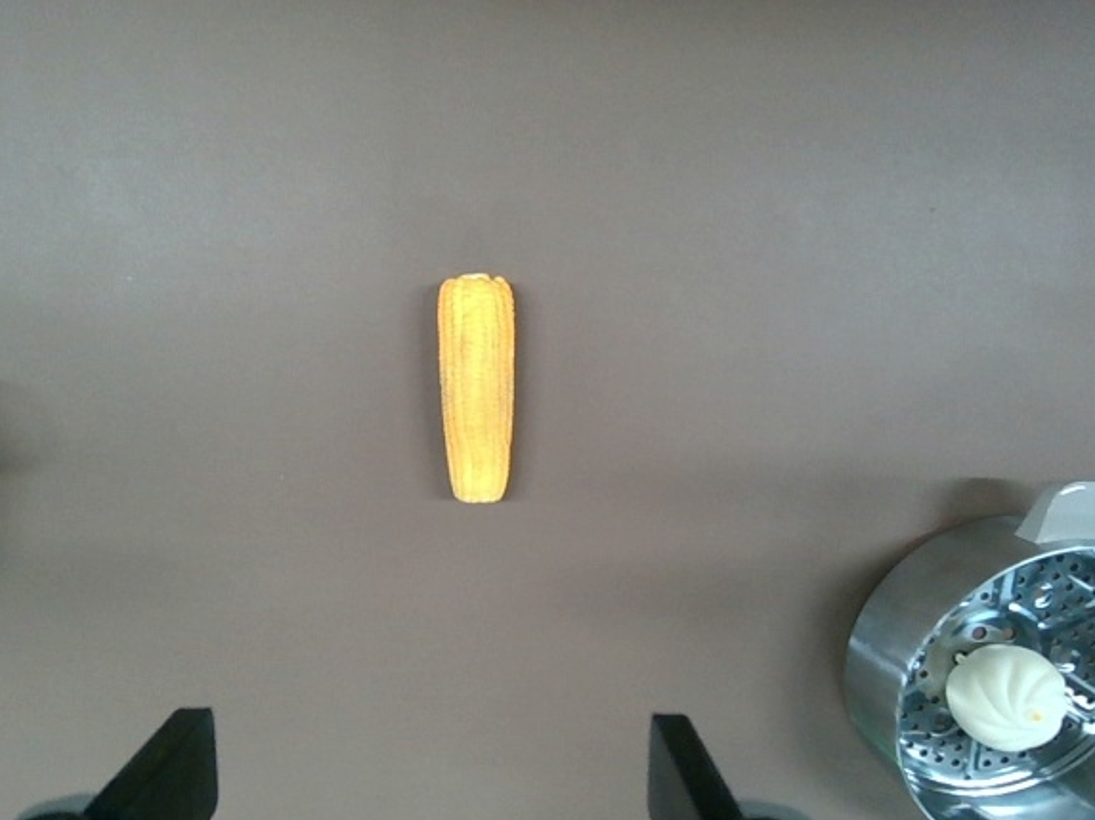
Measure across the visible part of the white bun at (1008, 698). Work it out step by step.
True size ≈ 7.9 cm
Endpoints: (1008, 645), (1008, 752)
Size in pixels = 752 - 645 = 107 px
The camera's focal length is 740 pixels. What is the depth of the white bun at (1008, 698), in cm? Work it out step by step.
Distance = focal length * true size / size in pixels = 740 * 7.9 / 107 = 54.6 cm
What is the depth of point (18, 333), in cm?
52.2
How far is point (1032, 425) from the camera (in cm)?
54.3
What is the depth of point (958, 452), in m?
0.55
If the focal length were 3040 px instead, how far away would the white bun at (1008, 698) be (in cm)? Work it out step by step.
Distance = focal length * true size / size in pixels = 3040 * 7.9 / 107 = 224.4 cm
